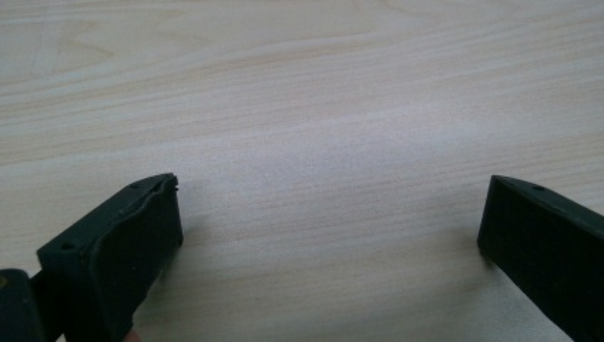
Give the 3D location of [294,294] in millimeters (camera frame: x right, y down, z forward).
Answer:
(-2, 37, 94)

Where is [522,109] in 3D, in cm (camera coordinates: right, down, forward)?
(8.7, -2.5, 12.1)

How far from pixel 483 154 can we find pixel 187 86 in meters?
0.12

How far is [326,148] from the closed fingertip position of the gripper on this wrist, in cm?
1.6

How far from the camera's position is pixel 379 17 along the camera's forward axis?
14.2 cm

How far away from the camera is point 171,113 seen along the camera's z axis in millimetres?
120

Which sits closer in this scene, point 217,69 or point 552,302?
point 552,302

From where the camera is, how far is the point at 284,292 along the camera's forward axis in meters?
0.09

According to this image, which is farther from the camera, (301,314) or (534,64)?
(534,64)

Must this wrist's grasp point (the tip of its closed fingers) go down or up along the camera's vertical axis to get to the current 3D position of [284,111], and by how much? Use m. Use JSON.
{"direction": "up", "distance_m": 0.030}

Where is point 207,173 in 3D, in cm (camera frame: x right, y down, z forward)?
(-3.4, 0.1, 11.0)

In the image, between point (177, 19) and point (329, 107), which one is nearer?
point (329, 107)

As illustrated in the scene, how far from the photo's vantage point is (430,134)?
11.6cm

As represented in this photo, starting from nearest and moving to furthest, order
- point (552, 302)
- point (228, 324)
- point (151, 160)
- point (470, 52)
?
1. point (552, 302)
2. point (228, 324)
3. point (151, 160)
4. point (470, 52)

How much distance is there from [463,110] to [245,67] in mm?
90

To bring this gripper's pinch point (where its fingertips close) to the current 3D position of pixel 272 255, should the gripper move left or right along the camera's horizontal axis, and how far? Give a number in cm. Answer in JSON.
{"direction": "left", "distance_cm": 1.9}

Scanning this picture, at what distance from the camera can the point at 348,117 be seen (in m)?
0.12

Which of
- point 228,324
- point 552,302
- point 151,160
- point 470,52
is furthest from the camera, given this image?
point 470,52

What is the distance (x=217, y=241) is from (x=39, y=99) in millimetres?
96

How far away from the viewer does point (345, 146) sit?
4.49 inches

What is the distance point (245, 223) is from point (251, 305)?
2.6 cm

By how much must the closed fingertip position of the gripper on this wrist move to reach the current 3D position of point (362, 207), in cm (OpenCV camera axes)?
(1.1, 0.5, -0.9)

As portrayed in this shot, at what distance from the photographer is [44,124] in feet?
0.39

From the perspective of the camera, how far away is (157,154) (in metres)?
0.11

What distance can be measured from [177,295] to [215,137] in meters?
0.06

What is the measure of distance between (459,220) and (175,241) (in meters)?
0.09

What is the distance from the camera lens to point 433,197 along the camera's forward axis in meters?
0.11
